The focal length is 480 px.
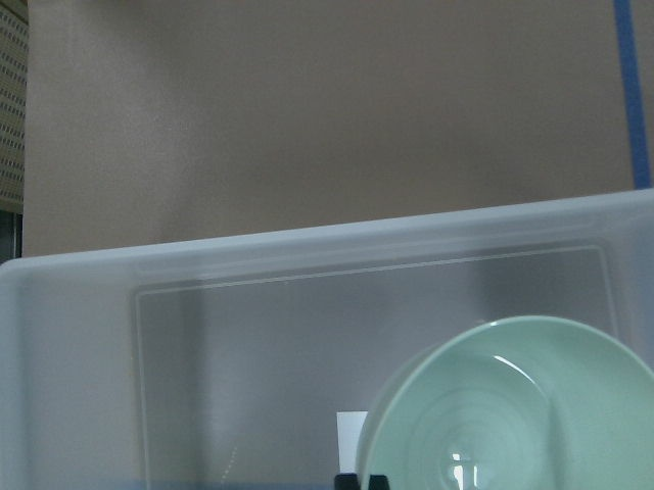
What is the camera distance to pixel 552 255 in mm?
283

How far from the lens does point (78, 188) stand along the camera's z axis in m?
0.320

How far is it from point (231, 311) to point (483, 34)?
0.238m

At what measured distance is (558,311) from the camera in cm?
27.9

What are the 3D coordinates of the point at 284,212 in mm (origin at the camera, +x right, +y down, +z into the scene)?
(-27, -22, 303)

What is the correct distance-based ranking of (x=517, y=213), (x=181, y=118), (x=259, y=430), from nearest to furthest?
(x=517, y=213) < (x=259, y=430) < (x=181, y=118)

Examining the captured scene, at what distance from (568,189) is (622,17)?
115mm

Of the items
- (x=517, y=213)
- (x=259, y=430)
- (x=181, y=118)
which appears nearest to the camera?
(x=517, y=213)

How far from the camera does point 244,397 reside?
29.4 cm

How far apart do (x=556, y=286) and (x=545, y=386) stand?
71mm

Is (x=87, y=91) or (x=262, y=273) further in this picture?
(x=87, y=91)

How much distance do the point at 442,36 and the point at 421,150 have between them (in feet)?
0.250

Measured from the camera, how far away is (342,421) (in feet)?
0.937

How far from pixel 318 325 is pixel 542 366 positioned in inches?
4.99

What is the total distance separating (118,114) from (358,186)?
6.72 inches

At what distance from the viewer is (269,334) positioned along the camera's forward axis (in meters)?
0.296

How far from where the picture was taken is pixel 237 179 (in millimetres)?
309

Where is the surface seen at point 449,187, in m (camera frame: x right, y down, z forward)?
(0.075, -0.037, 0.294)

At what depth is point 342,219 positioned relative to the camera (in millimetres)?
299

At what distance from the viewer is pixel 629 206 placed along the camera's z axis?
191 millimetres

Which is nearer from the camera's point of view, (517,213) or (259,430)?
(517,213)

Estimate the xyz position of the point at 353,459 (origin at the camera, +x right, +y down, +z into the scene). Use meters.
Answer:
(0.015, 0.126, 0.283)

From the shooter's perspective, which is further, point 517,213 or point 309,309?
point 309,309
